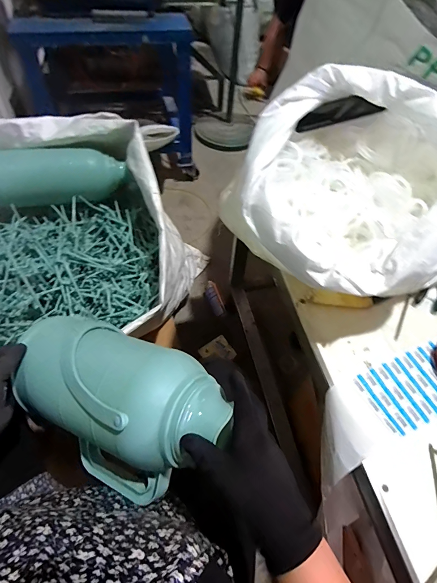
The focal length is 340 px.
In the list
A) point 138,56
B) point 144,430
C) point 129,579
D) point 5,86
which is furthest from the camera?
point 138,56

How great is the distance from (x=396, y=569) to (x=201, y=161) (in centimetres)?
168.4

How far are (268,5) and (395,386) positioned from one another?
8.717ft

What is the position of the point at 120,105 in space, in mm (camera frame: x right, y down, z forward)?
(-534, -1016, 1860)

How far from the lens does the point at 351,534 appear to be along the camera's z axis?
0.654 m

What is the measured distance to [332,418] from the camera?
0.526 meters

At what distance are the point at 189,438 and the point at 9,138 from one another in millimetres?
916

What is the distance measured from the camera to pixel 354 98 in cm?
64.5

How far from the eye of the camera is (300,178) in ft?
1.995

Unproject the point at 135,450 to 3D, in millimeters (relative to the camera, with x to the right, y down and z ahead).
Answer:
(-94, 180, 383)

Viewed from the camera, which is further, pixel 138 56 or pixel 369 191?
pixel 138 56

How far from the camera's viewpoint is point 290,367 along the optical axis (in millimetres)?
1166

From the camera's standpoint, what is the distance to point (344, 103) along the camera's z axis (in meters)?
0.650

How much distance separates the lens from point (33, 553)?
0.244 m

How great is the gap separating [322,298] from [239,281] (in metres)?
0.582

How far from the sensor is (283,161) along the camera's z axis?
0.591 m

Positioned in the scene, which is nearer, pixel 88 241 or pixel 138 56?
pixel 88 241

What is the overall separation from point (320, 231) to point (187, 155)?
1246mm

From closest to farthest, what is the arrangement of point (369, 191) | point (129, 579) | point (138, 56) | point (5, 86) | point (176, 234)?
1. point (129, 579)
2. point (369, 191)
3. point (176, 234)
4. point (5, 86)
5. point (138, 56)

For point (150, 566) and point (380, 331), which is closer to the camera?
point (150, 566)

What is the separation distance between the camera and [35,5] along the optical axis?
1123 millimetres

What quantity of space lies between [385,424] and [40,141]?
1.023 m

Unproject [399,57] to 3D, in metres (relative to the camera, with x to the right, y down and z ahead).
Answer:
(0.367, -0.475, 0.693)
